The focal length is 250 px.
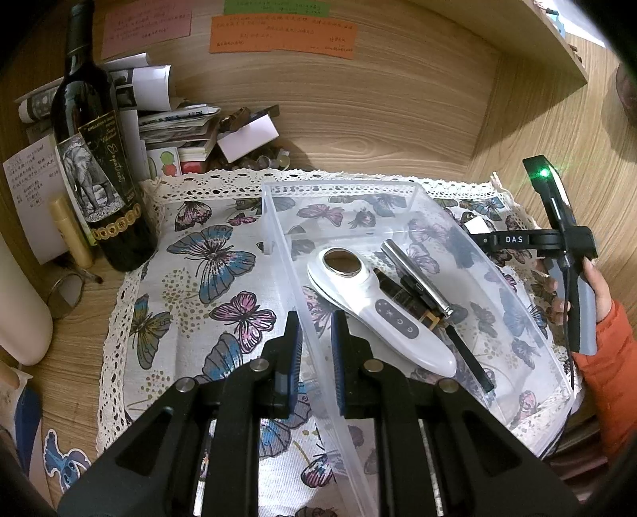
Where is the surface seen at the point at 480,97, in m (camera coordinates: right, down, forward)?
(0.331, -0.328, 0.332)

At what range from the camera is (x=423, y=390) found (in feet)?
0.23

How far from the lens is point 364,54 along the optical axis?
26.6cm

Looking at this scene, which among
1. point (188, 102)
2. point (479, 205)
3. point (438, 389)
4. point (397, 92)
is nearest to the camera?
point (438, 389)

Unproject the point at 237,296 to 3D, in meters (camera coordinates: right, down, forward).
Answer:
(-0.070, 0.033, 0.205)

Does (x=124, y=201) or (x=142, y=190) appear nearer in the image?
(x=124, y=201)

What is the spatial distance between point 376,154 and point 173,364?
0.42 m

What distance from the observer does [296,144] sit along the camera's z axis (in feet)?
1.17

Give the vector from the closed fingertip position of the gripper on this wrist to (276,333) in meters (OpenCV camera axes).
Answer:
(-0.032, 0.024, 0.054)

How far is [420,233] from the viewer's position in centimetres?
25.4

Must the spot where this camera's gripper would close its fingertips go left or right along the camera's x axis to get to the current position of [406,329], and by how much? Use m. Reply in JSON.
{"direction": "right", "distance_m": 0.066}

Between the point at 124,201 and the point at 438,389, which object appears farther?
the point at 124,201

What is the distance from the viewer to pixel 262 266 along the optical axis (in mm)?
233

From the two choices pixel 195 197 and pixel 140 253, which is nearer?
pixel 140 253

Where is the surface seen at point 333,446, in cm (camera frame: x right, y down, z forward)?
(1.0, 12.0, 12.4)

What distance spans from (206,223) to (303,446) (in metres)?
0.24

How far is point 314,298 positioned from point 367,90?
327 millimetres

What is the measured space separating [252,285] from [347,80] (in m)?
0.32

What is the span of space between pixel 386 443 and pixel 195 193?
29.2 centimetres

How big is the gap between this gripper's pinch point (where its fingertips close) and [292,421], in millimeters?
79

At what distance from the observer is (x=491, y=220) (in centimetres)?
35.7

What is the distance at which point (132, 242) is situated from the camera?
8.00 inches

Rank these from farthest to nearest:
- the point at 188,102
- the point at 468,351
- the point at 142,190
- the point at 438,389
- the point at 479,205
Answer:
the point at 479,205
the point at 188,102
the point at 142,190
the point at 468,351
the point at 438,389

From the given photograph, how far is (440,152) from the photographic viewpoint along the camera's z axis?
421 mm

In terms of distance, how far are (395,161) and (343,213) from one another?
262 millimetres

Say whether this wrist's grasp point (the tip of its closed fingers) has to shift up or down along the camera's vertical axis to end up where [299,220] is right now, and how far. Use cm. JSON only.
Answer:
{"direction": "up", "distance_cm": 7.0}

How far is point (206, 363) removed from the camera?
162mm
